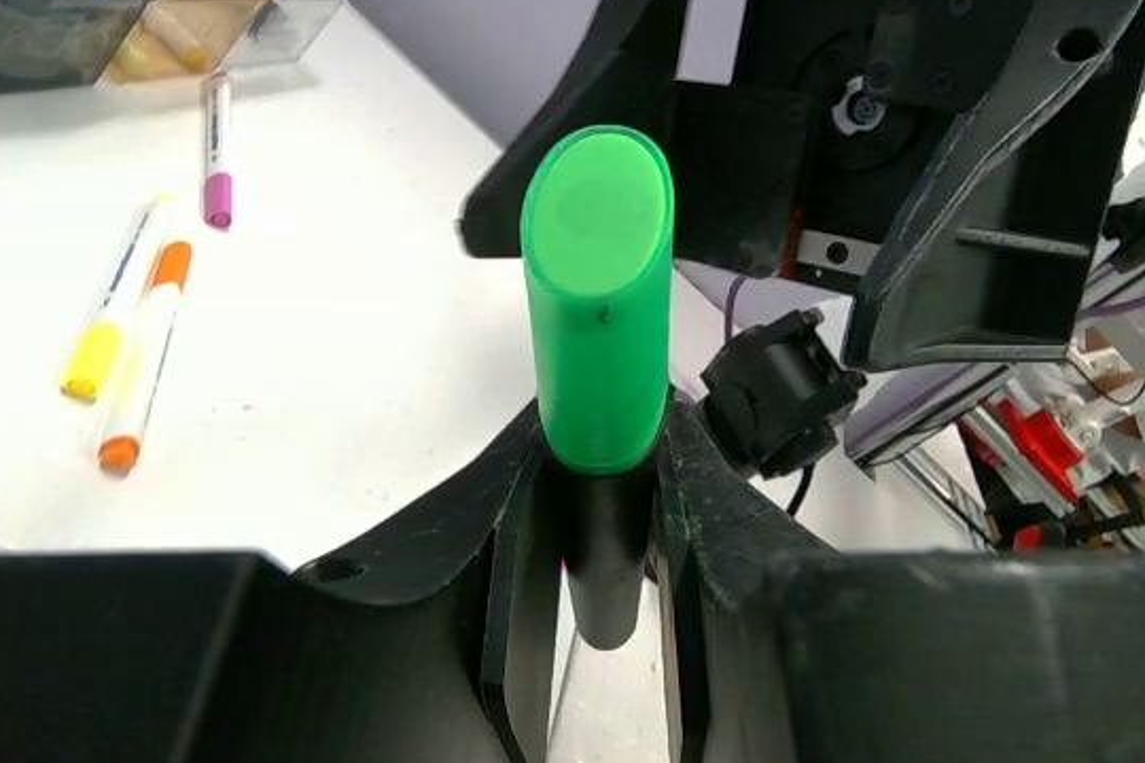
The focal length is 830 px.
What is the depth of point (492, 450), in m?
0.113
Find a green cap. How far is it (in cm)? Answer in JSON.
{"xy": [596, 227], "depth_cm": 8.6}
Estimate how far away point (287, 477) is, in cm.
36.3
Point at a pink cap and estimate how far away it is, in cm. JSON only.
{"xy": [219, 185], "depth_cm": 43.2}
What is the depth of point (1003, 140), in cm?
15.2
